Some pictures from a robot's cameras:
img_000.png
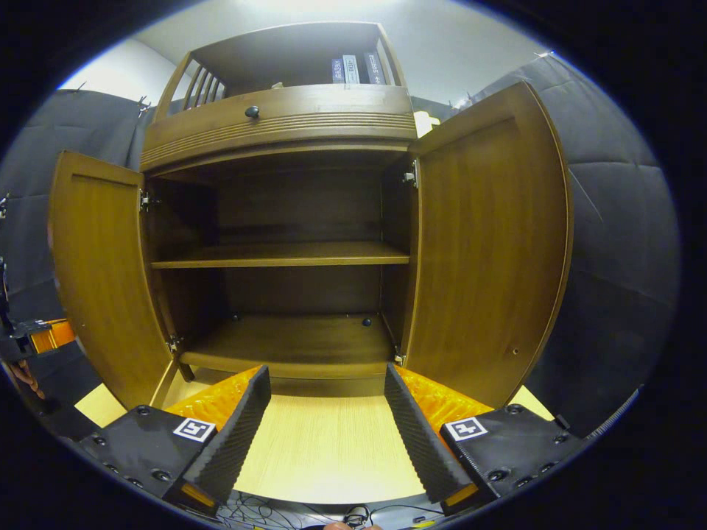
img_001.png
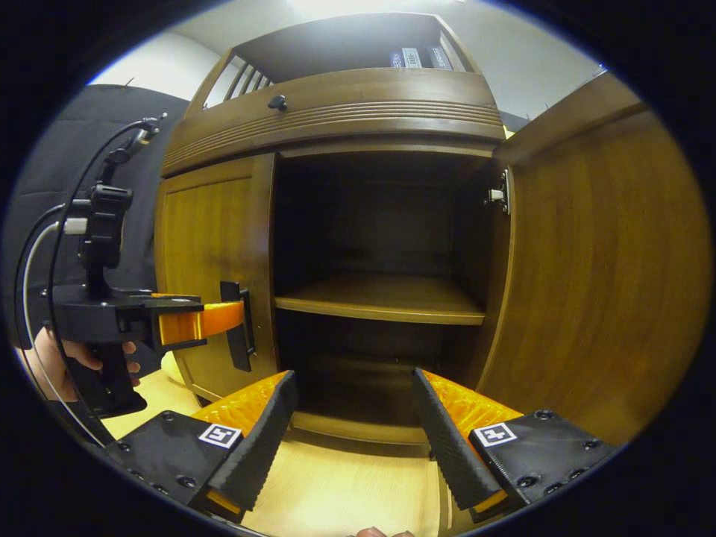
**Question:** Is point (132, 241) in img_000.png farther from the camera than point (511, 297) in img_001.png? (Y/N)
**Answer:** Y

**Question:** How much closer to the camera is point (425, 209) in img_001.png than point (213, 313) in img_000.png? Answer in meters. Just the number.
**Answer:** 0.105

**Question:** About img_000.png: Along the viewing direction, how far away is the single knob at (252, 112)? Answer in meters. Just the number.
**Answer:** 0.284

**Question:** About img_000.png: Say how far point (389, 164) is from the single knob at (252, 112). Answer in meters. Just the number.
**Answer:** 0.333

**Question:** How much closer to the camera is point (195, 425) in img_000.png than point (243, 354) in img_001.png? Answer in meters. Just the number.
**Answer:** 0.209

